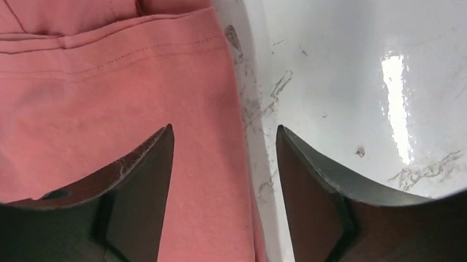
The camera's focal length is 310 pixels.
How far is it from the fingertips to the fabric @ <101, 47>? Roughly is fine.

Approximately 10 cm.

